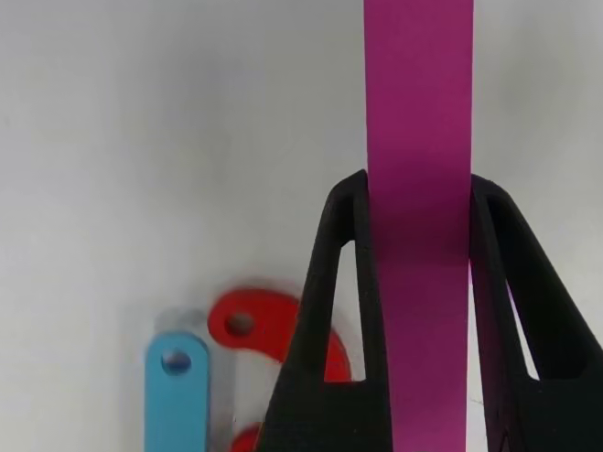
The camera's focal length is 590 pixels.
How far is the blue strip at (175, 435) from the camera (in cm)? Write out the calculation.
Actual size ≈ 2.0 cm
Opposite edges: (145, 435), (206, 435)
Size in the image = 206 - 145 = 61 px
Depth = focal length * actual size / size in the image = 590 * 2.0 / 61 = 19.3 cm
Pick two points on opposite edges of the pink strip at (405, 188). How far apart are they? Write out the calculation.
Actual size ≈ 2.0 cm
Opposite edges: (369, 188), (469, 188)
Size in the image = 469 - 369 = 100 px
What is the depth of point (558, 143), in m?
0.194
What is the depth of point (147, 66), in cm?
18.3
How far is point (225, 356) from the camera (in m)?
0.202
